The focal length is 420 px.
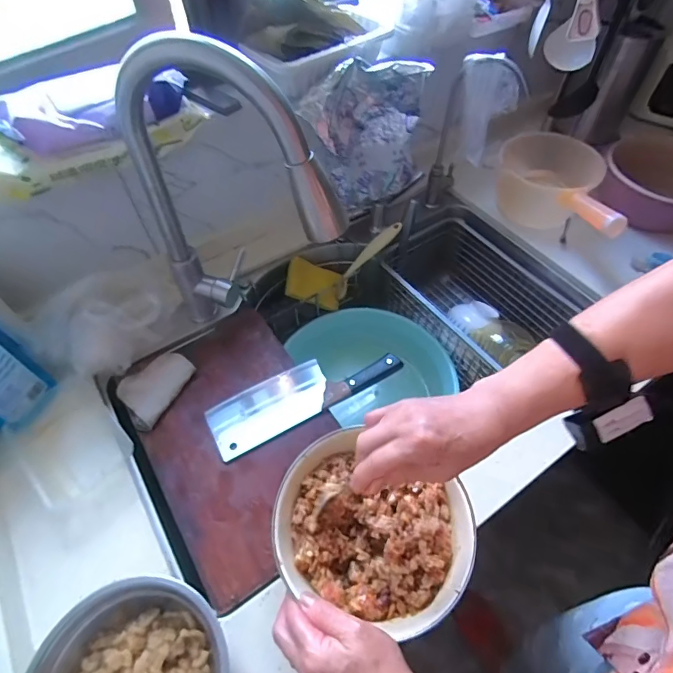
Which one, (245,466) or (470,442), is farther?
(245,466)

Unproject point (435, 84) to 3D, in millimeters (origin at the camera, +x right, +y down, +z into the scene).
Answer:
(185, -469, 790)

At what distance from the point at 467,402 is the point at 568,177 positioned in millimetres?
746

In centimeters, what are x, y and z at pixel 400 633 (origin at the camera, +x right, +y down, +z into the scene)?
(5.7, 26.6, 37.9)

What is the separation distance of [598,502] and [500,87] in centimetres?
114.3

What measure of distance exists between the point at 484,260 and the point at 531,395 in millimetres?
591

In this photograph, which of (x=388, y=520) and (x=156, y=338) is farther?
(x=156, y=338)

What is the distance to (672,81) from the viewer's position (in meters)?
0.952

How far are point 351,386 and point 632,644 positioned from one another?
394 millimetres

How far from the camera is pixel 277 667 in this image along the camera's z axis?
0.428 m

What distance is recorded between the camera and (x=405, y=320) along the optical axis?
31.56 inches

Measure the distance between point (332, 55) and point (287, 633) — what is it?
704 mm

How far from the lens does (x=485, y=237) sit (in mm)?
857

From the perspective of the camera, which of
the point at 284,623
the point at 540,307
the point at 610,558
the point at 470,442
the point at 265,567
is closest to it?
the point at 470,442

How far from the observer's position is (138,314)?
0.636m

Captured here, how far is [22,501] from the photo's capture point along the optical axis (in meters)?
0.510

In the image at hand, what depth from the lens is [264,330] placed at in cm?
69.6

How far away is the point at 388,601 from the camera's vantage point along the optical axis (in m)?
0.421

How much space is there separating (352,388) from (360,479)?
10.29 inches

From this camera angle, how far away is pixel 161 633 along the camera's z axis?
429 mm

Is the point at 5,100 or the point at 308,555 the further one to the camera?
the point at 5,100

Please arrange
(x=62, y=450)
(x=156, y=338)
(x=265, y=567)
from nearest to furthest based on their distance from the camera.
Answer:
(x=265, y=567) → (x=62, y=450) → (x=156, y=338)

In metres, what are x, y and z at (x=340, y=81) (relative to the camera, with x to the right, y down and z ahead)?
(0.007, -0.379, 0.629)
